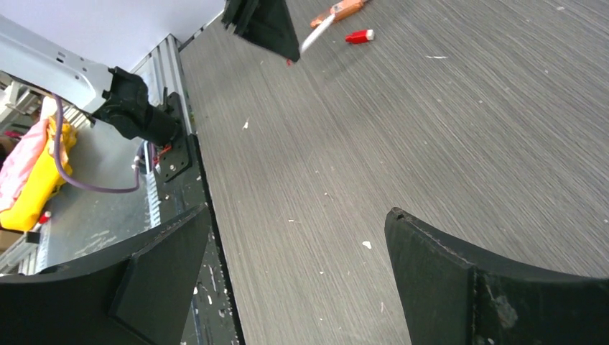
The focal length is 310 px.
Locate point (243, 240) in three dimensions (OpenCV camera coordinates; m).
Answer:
(-0.080, 0.089, 0.431)

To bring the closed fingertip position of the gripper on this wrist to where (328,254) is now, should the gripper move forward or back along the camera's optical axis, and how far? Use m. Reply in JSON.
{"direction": "forward", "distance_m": 0.212}

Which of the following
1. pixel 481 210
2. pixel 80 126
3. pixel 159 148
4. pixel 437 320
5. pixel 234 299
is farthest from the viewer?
pixel 80 126

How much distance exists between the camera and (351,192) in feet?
1.23

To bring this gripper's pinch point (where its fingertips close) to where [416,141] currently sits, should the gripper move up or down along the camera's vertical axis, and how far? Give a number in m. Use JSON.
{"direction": "up", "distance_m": 0.057}

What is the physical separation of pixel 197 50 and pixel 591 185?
2.232 ft

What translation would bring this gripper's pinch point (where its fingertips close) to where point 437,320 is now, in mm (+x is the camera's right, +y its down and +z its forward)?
(44, 26, -56)

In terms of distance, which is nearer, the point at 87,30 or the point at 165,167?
the point at 165,167

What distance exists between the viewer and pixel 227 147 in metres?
0.51

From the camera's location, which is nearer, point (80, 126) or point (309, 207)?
point (309, 207)

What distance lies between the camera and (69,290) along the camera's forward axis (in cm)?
6.1

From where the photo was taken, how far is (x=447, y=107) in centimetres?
34.8

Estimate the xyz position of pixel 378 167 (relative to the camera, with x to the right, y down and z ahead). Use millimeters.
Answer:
(91, -10, 367)

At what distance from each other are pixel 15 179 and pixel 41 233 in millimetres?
149

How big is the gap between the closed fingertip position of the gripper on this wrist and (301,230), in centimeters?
24.6

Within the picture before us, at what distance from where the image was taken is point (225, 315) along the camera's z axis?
403 mm

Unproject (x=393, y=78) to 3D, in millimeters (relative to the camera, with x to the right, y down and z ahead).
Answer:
(118, -125, 397)

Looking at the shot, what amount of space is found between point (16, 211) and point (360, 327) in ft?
2.74

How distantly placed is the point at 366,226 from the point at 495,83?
0.681ft

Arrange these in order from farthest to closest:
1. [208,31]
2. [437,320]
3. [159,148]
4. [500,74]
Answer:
1. [208,31]
2. [159,148]
3. [500,74]
4. [437,320]

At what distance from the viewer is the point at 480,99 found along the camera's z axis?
1.094 ft

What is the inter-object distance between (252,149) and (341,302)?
26.0cm

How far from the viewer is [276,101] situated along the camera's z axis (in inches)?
19.29

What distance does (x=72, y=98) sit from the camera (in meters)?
0.44

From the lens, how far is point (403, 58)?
1.307ft

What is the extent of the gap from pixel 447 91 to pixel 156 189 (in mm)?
497
